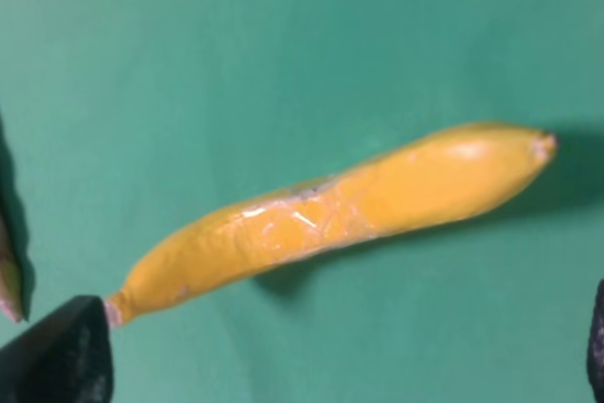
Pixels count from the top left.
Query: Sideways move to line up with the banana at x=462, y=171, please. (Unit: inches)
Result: 1.5 inches to the right
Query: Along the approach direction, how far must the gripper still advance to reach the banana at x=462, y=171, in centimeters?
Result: 6.6 centimeters
